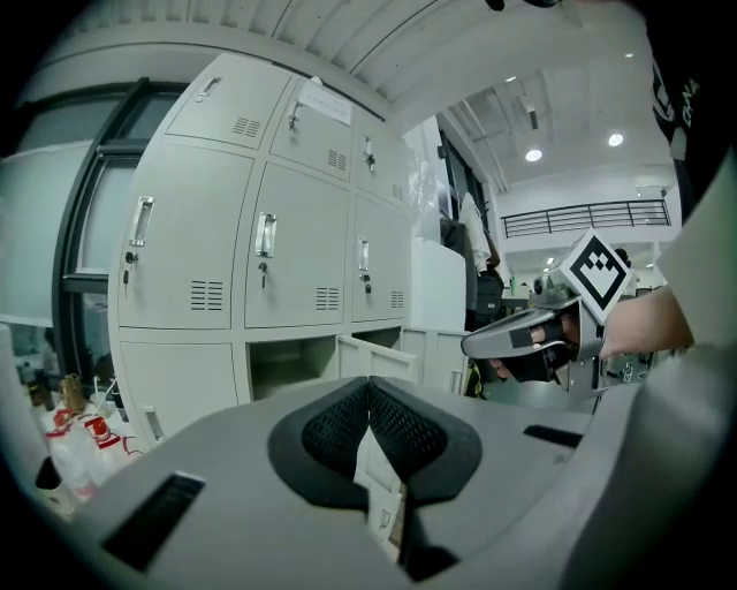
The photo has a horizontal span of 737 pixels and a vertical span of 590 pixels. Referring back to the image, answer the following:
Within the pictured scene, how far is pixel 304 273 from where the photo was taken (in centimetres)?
44.4

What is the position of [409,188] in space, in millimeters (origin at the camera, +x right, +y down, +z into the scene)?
(197, -503, 752)

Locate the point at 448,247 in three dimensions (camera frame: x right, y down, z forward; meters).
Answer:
(0.691, -0.397, 1.400)

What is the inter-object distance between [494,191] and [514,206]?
0.910 m

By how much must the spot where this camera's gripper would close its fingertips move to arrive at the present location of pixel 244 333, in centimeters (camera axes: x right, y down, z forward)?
(-29.1, 4.0, 23.7)

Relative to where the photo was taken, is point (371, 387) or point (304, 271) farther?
point (304, 271)

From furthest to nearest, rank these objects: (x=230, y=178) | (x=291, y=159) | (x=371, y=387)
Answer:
(x=291, y=159) > (x=230, y=178) > (x=371, y=387)

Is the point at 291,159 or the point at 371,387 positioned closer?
the point at 371,387

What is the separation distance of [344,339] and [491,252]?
1.470 m

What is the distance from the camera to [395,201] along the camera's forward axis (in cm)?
68.2

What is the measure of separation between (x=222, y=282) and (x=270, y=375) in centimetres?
47.5

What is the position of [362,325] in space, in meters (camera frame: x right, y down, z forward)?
(-0.020, 0.107, 0.568)

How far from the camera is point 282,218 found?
40.1cm

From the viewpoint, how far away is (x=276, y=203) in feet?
1.276

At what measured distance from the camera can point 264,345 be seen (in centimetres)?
73.3

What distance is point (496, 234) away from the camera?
4592mm

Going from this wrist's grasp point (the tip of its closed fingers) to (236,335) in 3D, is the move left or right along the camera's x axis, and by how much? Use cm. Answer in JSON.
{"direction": "left", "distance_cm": 30.6}

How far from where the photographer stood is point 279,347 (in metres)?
0.780

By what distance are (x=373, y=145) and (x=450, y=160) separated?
12.551 ft

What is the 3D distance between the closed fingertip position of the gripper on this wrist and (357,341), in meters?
0.351

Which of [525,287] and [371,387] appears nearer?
[371,387]

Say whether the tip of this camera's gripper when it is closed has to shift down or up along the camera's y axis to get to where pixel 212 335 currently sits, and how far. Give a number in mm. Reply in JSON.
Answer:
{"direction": "down", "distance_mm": 40}

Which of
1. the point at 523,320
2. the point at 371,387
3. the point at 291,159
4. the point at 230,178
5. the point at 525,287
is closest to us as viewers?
the point at 371,387

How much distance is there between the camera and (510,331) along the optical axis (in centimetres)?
14.5

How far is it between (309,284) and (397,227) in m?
0.439

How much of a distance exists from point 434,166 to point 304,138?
2170mm

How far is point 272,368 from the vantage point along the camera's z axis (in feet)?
2.259
